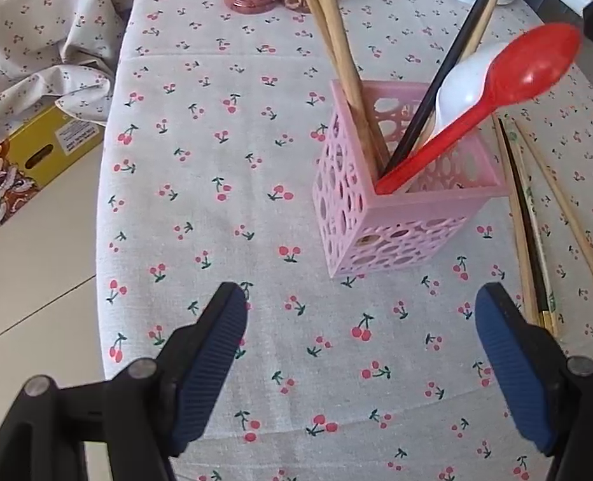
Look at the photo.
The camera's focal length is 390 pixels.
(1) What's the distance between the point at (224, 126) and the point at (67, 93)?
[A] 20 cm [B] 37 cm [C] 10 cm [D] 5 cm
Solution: B
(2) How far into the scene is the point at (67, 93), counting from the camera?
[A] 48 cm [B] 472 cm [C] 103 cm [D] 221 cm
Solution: A
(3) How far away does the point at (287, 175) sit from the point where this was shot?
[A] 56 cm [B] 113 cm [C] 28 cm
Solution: C
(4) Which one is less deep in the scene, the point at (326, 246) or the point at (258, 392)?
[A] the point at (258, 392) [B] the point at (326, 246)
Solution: A
